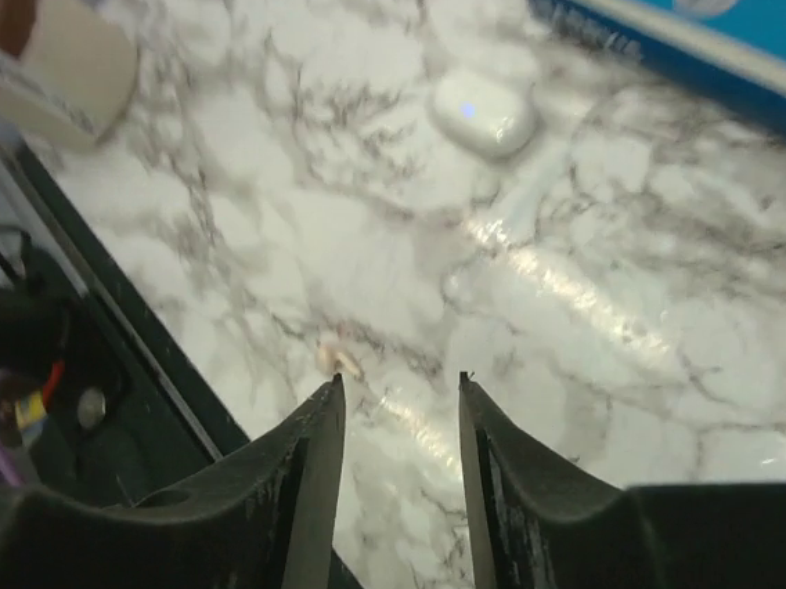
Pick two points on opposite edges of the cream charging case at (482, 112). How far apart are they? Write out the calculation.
True span ≈ 3.9 cm
Endpoints: (466, 146), (498, 82)
Apparent span = √((498 - 466)² + (146 - 82)²) = 72 px
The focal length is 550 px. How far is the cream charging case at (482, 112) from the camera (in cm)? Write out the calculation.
Distance = focal length · true span / apparent span = 550 · 3.9 / 72 = 29.8 cm
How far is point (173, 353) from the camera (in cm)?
37.8
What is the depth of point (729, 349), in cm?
23.5
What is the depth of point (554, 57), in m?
0.30
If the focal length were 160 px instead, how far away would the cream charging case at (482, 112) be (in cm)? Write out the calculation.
Distance = focal length · true span / apparent span = 160 · 3.9 / 72 = 8.7 cm
